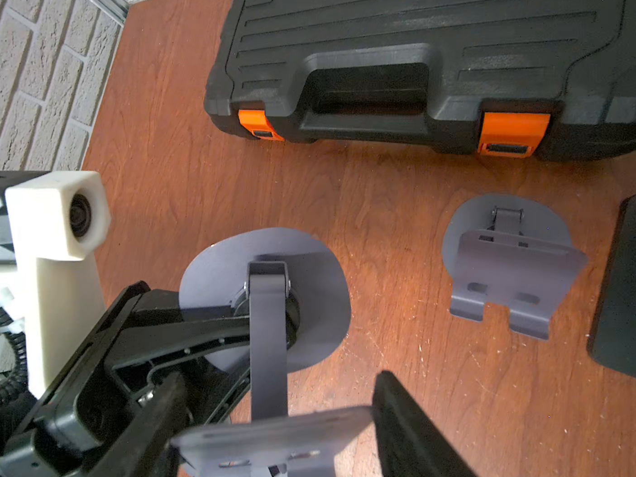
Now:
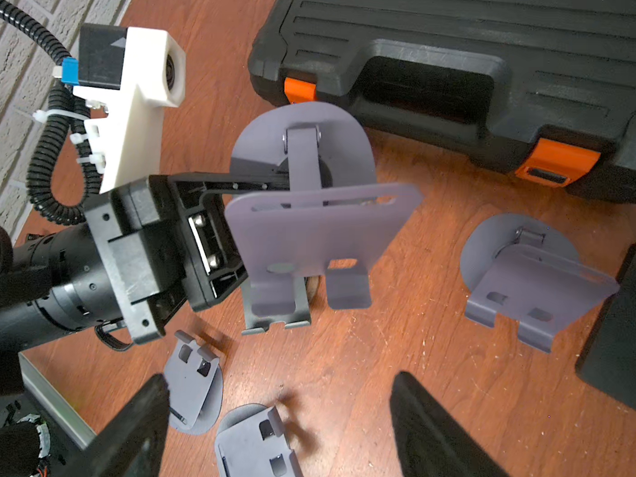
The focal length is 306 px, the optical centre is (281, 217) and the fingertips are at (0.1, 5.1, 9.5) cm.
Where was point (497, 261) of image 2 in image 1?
[463, 250]
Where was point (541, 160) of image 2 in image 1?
[493, 134]
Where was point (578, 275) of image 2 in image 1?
[544, 251]
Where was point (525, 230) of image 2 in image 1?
[500, 209]
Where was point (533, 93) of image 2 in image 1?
[466, 70]
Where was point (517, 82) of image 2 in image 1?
[448, 63]
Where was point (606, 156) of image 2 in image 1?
[556, 116]
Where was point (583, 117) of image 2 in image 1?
[519, 83]
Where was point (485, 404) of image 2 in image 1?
[495, 407]
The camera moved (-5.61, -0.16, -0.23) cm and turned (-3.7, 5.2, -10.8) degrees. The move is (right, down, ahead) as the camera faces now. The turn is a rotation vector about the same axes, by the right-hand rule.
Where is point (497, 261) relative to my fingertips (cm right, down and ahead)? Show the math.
Same point in image 1: (463, 250)
Lens distortion: small
With the camera's turn undone = (463, 250) rotated by (3.7, -5.2, 10.8) degrees = (419, 258)
Parallax in x = 419 - 497 = -78 px
Pixels from centre = 419 - 281 = 138 px
Depth = (focal length * move right - pixels from centre * move ahead) / parallax = (306 * (-5.61) - 138 * (-0.23)) / (-78) = (-1716.66 - (-31.74)) / (-78) = -1684.92 / (-78) = 21.6 cm
Right of the camera ~ 15.3 cm
Down from the camera ~ 2.9 cm
Offset = (right, down, depth) - fingertips = (15.3, 2.9, 21.6) - (0.1, 5.1, 9.5) = (15.2, -2.2, 12.1) cm
Between the fingers? no
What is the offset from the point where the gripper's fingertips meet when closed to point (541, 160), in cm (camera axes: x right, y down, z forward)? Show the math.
Same point in image 1: (493, 134)
Lens distortion: small
With the camera's turn undone = (493, 134) rotated by (3.7, -5.2, 10.8) degrees = (470, 155)
Parallax in x = 470 - 541 = -71 px
Pixels from centre = 470 - 281 = 189 px
Depth = (focal length * move right - pixels from centre * move ahead) / parallax = (306 * (-5.61) - 189 * (-0.23)) / (-71) = (-1716.66 - (-43.47)) / (-71) = -1673.19 / (-71) = 23.6 cm
Right of the camera ~ 20.1 cm
Down from the camera ~ -4.2 cm
Offset = (right, down, depth) - fingertips = (20.1, -4.2, 23.6) - (0.1, 5.1, 9.5) = (20.0, -9.3, 14.1) cm
Between the fingers? no
